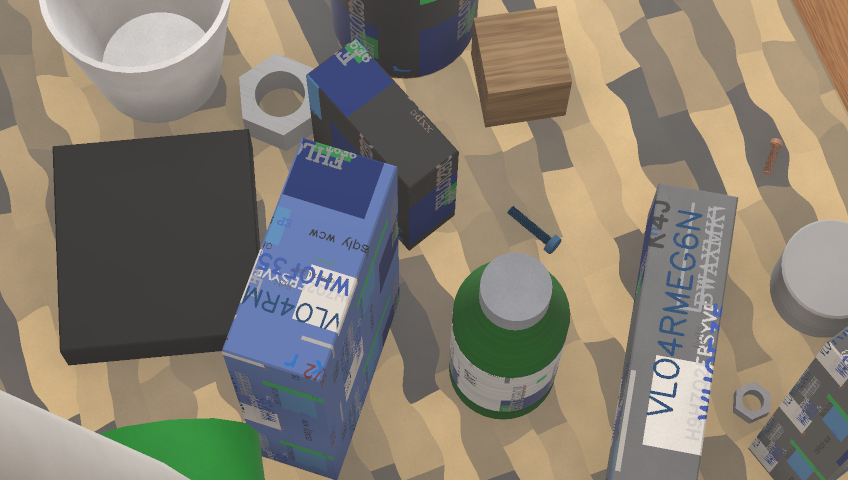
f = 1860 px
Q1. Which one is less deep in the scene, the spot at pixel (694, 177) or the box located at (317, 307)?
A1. The box located at (317, 307).

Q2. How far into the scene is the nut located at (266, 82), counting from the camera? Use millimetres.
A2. 922 mm.

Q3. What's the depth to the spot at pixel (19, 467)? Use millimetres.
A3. 559 mm.

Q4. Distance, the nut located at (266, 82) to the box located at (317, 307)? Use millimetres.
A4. 236 mm.

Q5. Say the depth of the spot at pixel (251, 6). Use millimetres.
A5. 950 mm.

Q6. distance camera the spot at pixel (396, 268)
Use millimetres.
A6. 841 mm.

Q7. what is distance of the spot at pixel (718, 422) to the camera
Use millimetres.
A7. 878 mm.

